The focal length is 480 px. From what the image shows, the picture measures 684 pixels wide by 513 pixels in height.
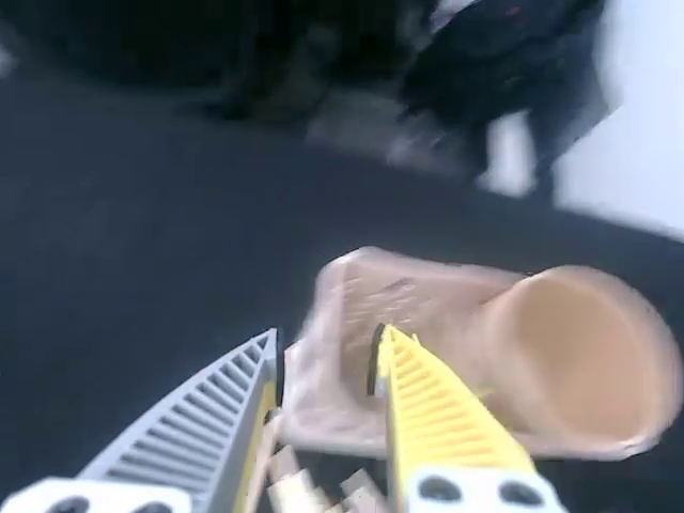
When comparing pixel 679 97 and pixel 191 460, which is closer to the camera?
pixel 191 460

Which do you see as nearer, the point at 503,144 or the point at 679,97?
the point at 679,97

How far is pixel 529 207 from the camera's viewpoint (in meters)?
0.456

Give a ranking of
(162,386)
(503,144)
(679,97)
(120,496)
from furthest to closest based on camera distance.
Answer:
1. (503,144)
2. (679,97)
3. (162,386)
4. (120,496)

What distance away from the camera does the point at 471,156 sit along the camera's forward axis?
1244mm

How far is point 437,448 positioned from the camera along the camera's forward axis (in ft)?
0.283

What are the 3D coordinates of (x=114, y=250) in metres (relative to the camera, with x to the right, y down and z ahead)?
(-0.158, 0.000, 0.358)

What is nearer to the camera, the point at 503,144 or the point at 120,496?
the point at 120,496

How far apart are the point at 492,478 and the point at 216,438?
4.7 centimetres

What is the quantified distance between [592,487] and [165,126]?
438 millimetres

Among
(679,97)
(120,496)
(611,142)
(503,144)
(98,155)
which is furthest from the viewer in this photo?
(503,144)

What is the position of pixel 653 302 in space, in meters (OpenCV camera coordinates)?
(0.292, 0.048, 0.441)

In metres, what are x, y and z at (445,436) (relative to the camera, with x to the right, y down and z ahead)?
(0.021, 0.034, 0.089)

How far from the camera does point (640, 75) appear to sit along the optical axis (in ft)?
2.867

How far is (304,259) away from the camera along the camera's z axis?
387 millimetres

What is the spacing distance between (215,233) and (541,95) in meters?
0.903

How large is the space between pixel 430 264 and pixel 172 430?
0.342 meters

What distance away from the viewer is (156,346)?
33.5 cm

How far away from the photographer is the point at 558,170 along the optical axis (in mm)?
1098

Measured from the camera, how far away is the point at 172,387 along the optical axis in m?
0.324

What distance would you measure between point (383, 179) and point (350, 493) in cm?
25.3

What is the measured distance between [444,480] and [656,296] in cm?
46.3

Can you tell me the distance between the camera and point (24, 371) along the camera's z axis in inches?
12.39
